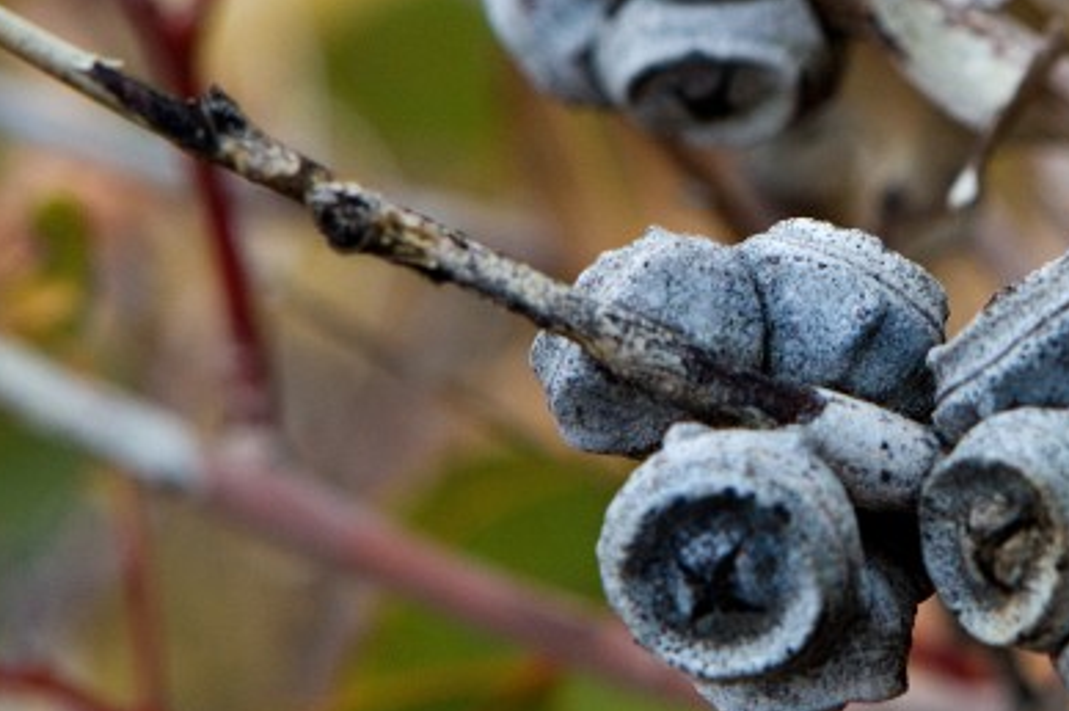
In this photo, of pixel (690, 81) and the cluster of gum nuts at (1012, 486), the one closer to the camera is the cluster of gum nuts at (1012, 486).
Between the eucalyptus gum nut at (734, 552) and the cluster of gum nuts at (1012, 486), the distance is 0.5 in.
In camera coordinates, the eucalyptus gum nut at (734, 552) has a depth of 5.5 in.
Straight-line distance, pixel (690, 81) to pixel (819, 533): 2.1 in.
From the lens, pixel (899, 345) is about 5.8 in away.
